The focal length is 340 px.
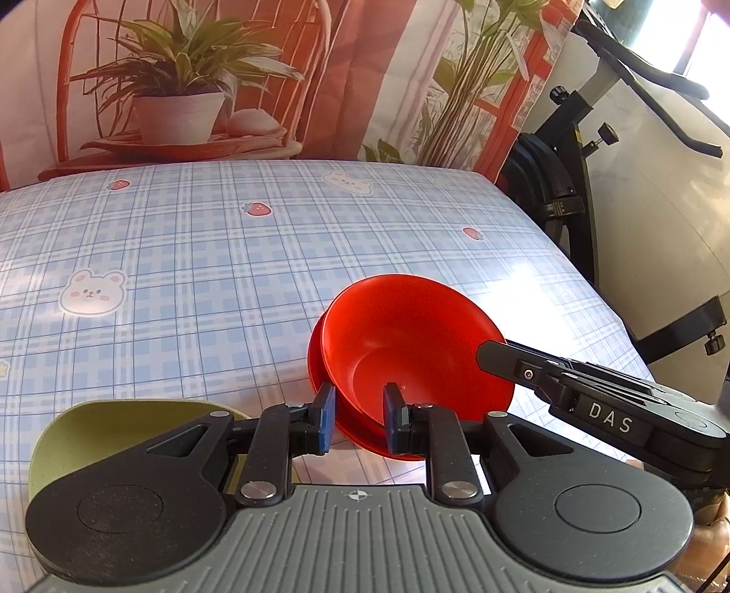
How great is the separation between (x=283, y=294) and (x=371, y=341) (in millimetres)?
114

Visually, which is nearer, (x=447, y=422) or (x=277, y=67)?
(x=447, y=422)

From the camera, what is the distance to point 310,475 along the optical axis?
0.646ft

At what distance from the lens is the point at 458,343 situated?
204 millimetres

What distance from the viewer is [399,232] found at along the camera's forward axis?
0.385 metres

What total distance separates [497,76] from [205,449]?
2.473 feet

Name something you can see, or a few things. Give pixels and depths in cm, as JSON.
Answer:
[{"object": "pale green dish", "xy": [114, 424], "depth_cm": 13.8}, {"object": "blue checked tablecloth", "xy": [182, 273], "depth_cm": 26.5}, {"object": "red bowl", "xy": [410, 337], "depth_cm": 20.5}, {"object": "exercise bike", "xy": [570, 182], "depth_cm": 68.9}, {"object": "printed backdrop", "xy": [227, 68], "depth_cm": 37.8}]

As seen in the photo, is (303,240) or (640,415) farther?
(303,240)

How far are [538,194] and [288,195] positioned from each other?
0.700 metres

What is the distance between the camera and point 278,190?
377 millimetres

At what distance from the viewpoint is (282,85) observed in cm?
44.0

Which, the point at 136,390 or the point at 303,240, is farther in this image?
the point at 303,240

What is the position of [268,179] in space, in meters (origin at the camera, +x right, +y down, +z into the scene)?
(-0.111, -0.159, 0.391)

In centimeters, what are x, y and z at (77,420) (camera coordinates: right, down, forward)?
(-14.4, 5.8, 12.4)

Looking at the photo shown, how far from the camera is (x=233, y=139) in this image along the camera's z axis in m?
0.478

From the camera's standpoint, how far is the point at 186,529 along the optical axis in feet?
0.148

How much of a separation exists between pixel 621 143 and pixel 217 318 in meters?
1.154

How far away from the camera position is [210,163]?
1.284 feet
